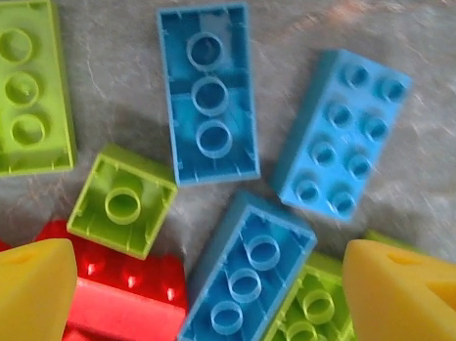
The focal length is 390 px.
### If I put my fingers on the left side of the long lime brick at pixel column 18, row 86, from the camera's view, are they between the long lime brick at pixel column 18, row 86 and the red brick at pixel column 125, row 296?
No.

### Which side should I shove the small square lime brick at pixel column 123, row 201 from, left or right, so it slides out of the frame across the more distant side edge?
Left.

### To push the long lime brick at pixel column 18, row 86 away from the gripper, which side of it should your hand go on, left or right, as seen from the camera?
Right.

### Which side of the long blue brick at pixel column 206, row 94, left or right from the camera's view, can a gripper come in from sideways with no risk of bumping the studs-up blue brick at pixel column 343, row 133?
Left.

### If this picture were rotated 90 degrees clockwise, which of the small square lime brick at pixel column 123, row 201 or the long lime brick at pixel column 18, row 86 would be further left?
The small square lime brick.

